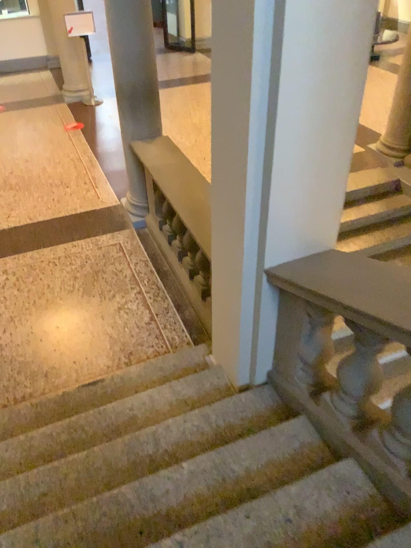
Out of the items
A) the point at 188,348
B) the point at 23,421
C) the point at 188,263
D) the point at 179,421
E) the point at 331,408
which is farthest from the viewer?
the point at 188,263

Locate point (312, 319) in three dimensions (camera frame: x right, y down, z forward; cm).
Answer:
(48, 22, 200)

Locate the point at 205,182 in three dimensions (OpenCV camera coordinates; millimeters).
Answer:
(7, -654, 3439)

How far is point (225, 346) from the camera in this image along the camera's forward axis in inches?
103

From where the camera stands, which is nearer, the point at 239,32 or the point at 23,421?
the point at 239,32

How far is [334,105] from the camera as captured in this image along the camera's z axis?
1.66 meters

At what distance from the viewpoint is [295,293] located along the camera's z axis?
179cm

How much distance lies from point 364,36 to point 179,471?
1.86 meters

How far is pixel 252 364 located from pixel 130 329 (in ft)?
4.44

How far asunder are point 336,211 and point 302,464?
43.3 inches

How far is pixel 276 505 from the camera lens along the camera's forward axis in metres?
1.74

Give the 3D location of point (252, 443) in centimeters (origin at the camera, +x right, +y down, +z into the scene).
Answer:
(22, 81, 210)

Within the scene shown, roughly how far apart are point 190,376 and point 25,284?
1.91 metres

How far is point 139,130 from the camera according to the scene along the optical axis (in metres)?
4.18

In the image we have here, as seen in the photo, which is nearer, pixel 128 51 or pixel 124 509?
pixel 124 509

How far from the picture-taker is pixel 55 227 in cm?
460

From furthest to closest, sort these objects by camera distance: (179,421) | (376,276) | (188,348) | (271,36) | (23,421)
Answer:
1. (188,348)
2. (23,421)
3. (179,421)
4. (376,276)
5. (271,36)

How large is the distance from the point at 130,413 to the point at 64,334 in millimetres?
1159

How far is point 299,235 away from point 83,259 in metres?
2.75

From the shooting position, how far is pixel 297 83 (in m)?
1.56

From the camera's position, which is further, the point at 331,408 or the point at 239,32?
the point at 331,408

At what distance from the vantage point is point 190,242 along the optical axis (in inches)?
142

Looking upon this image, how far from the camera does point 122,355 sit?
10.8 ft
